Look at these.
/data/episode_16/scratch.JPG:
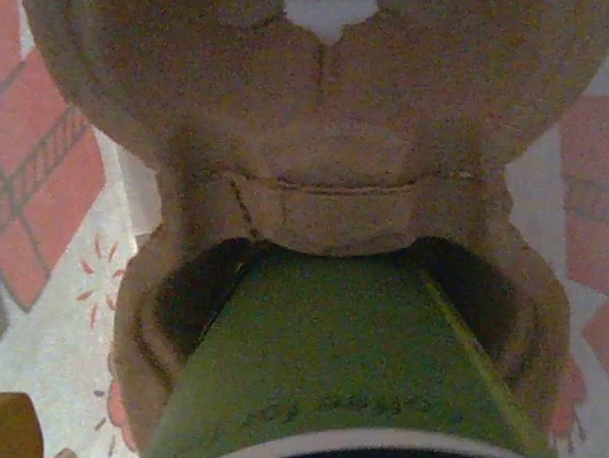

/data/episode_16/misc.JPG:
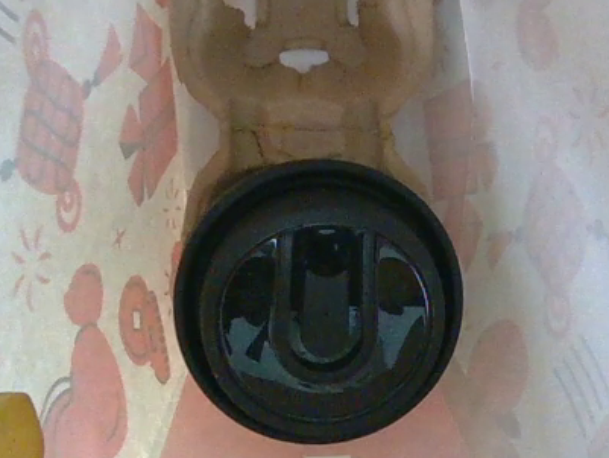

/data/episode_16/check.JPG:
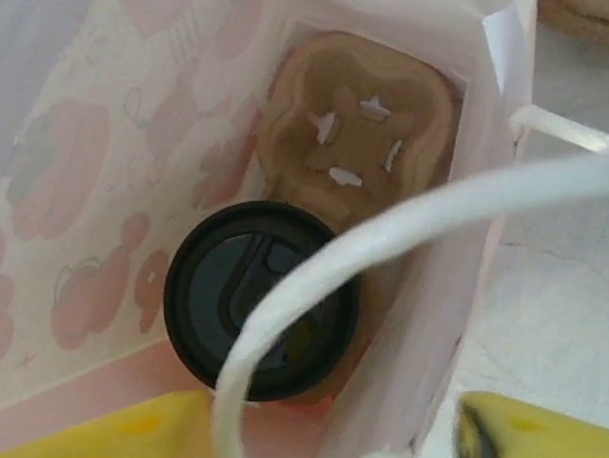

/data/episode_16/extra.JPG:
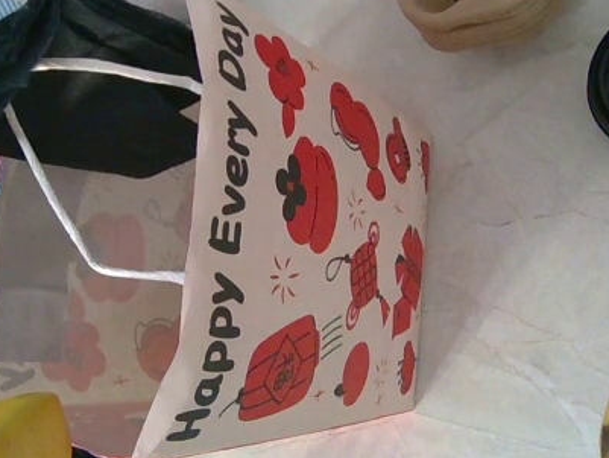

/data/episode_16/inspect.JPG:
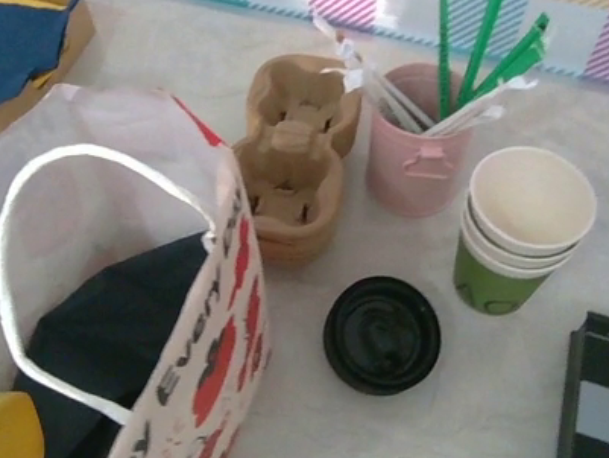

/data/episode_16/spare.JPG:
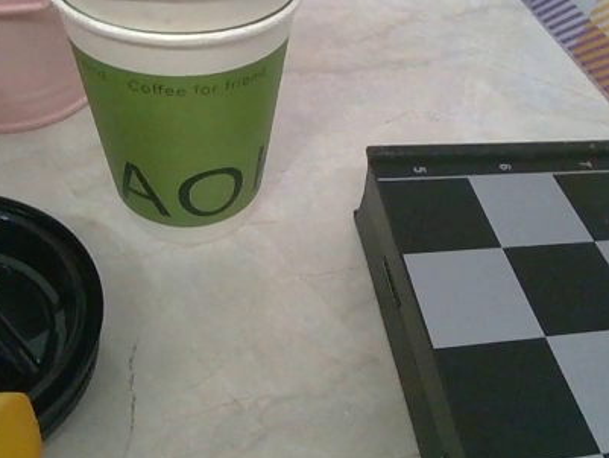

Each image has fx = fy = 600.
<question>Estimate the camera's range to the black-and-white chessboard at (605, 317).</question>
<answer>20.8 centimetres</answer>
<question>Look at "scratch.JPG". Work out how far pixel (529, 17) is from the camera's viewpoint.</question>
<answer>10.3 centimetres</answer>
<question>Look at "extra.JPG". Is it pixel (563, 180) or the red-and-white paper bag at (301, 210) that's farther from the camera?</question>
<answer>pixel (563, 180)</answer>
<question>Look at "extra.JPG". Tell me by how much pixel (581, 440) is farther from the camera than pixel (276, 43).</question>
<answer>8.5 centimetres</answer>
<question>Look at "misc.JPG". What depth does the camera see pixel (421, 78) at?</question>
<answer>24.3 centimetres</answer>
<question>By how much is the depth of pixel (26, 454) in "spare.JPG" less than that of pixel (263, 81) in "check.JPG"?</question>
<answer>25.3 centimetres</answer>
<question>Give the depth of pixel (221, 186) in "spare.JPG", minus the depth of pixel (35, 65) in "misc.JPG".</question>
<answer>9.9 centimetres</answer>
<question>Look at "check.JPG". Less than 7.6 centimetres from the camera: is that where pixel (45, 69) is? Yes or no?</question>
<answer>no</answer>
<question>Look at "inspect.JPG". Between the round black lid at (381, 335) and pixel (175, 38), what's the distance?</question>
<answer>46.5 centimetres</answer>
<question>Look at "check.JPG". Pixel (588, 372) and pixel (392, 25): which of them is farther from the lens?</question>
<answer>pixel (588, 372)</answer>
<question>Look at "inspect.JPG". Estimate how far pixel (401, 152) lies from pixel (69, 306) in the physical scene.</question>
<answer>28.8 centimetres</answer>
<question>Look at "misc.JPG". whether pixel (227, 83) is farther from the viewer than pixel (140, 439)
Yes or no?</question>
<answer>yes</answer>
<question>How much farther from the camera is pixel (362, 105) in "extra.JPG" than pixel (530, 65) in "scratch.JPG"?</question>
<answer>25.3 centimetres</answer>
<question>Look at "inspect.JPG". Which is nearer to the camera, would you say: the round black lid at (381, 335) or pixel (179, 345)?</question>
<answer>pixel (179, 345)</answer>
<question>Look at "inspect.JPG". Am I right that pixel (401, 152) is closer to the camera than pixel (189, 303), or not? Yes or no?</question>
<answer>no</answer>
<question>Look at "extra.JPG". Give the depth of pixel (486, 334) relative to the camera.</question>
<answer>41.7 centimetres</answer>
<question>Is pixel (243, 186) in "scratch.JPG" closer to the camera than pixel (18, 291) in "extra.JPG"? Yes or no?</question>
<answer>yes</answer>
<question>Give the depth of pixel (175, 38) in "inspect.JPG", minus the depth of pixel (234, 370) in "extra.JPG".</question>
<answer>49.0 centimetres</answer>
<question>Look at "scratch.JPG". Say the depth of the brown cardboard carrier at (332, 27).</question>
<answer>13.5 centimetres</answer>
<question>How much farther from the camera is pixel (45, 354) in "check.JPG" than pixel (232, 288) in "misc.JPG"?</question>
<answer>7.5 centimetres</answer>
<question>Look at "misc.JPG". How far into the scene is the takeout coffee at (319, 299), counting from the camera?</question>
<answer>17.0 centimetres</answer>
